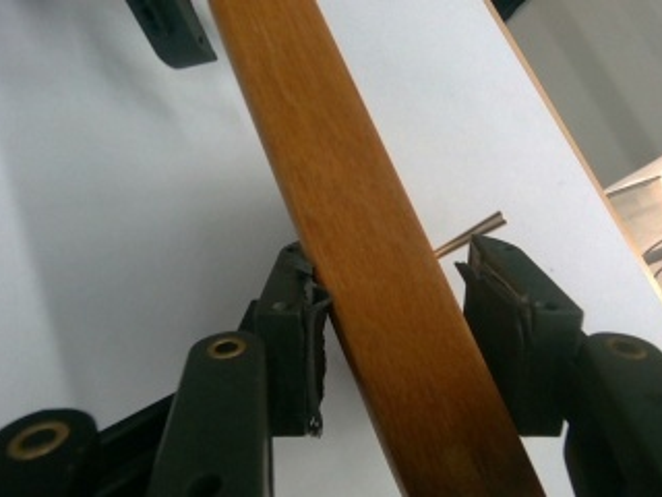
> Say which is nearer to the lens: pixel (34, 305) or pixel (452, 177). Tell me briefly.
Pixel (34, 305) is the nearer one.
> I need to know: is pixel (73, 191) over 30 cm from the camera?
no
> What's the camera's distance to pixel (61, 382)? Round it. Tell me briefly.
It's roughly 16 cm from the lens.
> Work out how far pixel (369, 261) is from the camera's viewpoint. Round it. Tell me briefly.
The depth is 9 cm.
